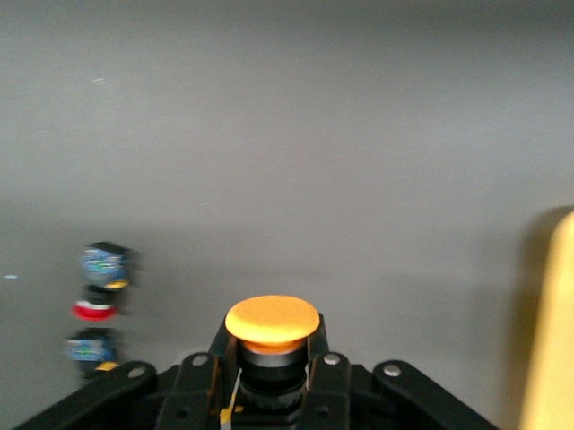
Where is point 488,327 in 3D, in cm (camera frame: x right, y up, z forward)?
(20.2, -11.3, 35.0)

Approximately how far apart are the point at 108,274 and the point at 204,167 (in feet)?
0.492

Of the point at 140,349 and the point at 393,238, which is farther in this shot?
the point at 140,349

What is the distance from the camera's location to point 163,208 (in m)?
0.365

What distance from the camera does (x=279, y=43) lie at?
325mm

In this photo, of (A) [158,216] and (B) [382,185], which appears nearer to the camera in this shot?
(B) [382,185]

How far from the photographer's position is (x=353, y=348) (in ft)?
1.215

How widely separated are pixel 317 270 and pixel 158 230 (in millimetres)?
174

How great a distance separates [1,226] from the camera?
0.385m

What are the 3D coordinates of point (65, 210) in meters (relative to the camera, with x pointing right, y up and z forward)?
(-0.244, 0.006, 0.376)

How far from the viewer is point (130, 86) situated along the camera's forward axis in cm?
34.5

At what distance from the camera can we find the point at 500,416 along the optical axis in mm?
364

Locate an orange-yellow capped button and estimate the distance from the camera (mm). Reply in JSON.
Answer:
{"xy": [273, 321], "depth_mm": 141}

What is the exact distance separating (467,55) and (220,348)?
32.7 centimetres

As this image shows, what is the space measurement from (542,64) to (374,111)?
152 millimetres

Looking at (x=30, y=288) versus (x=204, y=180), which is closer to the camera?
(x=204, y=180)

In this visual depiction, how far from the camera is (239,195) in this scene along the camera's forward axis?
35.4 centimetres

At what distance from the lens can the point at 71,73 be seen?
34.8 cm
